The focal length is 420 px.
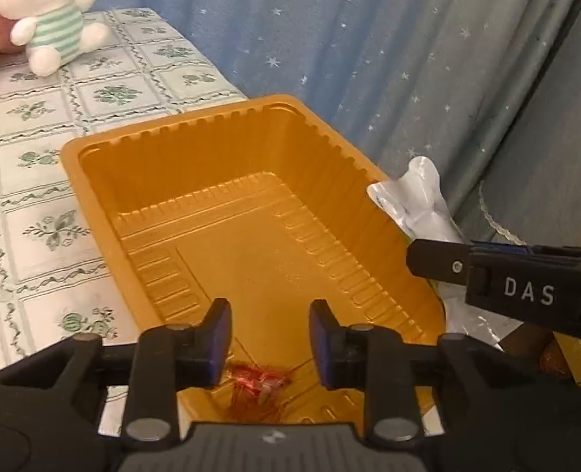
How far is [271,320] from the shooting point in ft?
0.959

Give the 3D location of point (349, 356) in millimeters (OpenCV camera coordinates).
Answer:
(15, 30, 101)

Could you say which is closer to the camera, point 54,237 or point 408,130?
point 54,237

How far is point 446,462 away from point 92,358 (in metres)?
0.073

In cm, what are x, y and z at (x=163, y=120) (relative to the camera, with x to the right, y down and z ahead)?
(-9.8, -8.8, 30.9)

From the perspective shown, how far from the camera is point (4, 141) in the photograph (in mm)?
333

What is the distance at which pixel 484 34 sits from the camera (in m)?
0.877

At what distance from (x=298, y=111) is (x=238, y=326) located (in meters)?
0.195

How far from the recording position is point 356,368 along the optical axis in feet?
0.324

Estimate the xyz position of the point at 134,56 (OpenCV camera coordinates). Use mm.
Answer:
(-202, -232, 489)

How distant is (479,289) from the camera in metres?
0.140

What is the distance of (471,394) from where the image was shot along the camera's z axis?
0.233 ft

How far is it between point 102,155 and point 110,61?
0.877ft

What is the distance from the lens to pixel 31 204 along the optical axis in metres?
0.299

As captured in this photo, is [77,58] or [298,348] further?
[77,58]

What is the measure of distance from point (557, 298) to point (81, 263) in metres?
0.288

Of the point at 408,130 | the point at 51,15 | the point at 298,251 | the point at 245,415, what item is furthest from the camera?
the point at 408,130

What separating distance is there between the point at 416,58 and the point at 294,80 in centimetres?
34.7

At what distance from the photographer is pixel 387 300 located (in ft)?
1.072

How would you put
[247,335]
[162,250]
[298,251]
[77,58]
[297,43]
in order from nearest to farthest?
[247,335] → [162,250] → [298,251] → [77,58] → [297,43]

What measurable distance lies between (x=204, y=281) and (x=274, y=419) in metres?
0.111

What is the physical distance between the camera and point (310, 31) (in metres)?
0.801

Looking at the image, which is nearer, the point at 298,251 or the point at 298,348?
the point at 298,348
